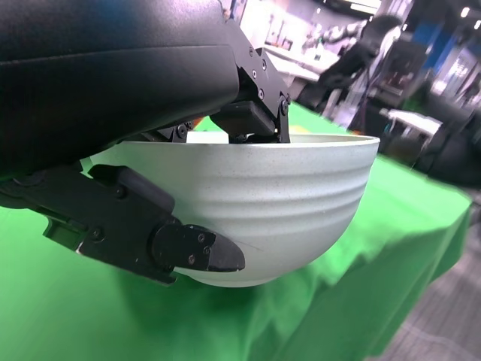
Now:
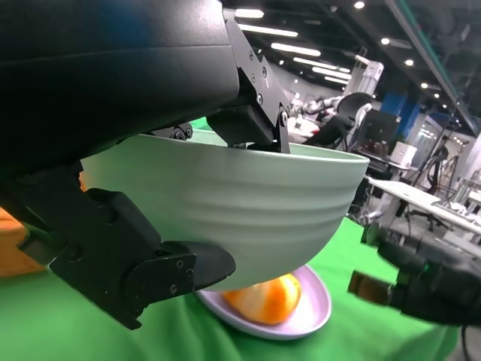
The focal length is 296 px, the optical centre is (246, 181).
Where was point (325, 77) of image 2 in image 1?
[351, 6]
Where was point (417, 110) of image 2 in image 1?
[452, 42]
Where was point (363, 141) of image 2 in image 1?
[387, 74]
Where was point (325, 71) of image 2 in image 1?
[351, 0]
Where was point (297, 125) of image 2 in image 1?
[316, 57]
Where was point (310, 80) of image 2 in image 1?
[334, 9]
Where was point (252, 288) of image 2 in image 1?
hidden
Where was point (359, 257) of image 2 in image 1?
[372, 171]
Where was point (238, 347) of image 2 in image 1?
hidden
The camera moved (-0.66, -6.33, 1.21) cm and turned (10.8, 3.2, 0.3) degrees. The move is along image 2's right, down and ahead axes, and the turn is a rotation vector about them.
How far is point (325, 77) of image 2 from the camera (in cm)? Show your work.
In image 1: (351, 6)
Lens distortion: small
Without the rotation = (351, 6) rotated by (-10.8, -3.2, -0.3) degrees = (324, 76)
Shift in x = 324 - 325 = -1 px, too small to triangulate
Estimated depth: about 489.9 cm
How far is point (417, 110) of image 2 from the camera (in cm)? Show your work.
In image 1: (452, 42)
Lens distortion: small
Without the rotation = (452, 42) rotated by (-10.8, -3.2, -0.3) degrees = (416, 108)
Shift in y = 108 - 110 = -2 px, too small to triangulate
Estimated depth: about 517.1 cm
